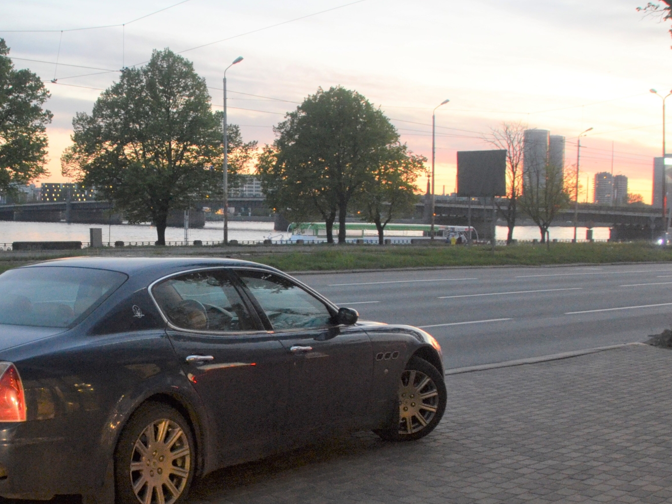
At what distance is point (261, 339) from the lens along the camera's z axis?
18.5ft

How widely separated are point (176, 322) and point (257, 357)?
0.60 meters

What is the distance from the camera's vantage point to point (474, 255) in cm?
4100

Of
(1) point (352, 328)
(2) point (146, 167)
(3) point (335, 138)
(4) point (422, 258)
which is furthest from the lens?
(3) point (335, 138)

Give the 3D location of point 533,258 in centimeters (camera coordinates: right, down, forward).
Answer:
(863, 31, 4122)

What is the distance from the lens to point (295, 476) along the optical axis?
19.4 feet

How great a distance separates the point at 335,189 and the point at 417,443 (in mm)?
67460

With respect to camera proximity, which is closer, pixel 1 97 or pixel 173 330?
pixel 173 330

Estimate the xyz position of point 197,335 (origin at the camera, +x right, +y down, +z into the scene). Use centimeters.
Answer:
(-81, 49, 525)

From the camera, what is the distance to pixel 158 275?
5.38m

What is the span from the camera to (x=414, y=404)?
7006 mm

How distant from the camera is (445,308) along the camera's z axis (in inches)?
728

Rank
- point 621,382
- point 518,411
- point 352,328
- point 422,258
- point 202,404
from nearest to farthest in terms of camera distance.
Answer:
1. point 202,404
2. point 352,328
3. point 518,411
4. point 621,382
5. point 422,258

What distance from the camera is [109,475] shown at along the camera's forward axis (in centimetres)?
458

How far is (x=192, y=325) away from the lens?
17.3 feet

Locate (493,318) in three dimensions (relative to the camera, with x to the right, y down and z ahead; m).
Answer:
(2.84, 1.21, 16.84)

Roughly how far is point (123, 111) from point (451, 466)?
5637 centimetres

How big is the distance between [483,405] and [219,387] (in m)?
3.90

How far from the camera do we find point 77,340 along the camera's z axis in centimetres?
463

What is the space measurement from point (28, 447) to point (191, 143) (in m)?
57.4

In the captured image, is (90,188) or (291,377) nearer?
(291,377)

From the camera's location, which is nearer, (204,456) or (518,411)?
(204,456)

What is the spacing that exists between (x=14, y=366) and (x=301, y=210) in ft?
235
